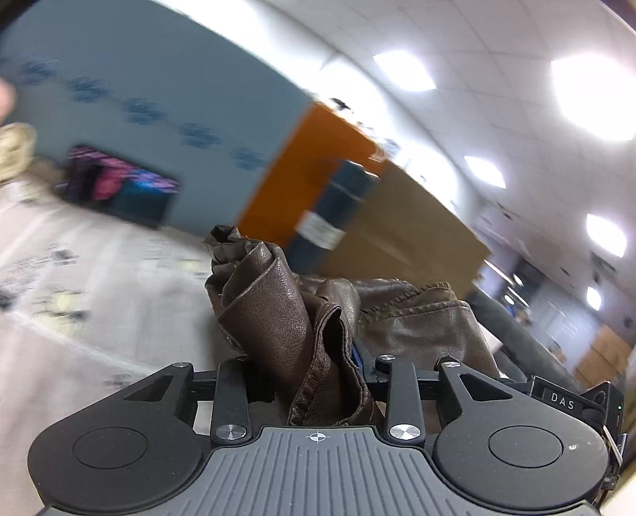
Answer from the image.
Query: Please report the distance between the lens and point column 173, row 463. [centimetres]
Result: 5 centimetres
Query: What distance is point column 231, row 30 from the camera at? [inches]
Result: 101 inches
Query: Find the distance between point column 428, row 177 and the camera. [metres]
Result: 4.48 metres
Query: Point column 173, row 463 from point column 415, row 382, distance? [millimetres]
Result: 69 millimetres
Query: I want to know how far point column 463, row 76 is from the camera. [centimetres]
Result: 214 centimetres
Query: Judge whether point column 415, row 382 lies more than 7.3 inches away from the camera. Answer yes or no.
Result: no
